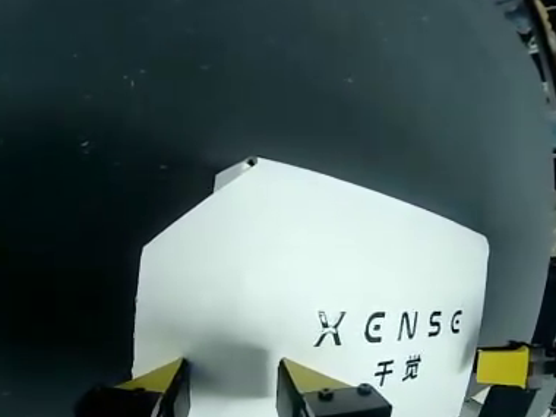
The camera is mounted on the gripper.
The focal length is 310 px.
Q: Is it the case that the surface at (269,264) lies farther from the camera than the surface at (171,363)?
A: yes
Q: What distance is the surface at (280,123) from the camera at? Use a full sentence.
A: Looking through the camera, the surface at (280,123) is about 0.167 m away.
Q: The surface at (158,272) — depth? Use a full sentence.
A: The depth of the surface at (158,272) is 0.109 m.
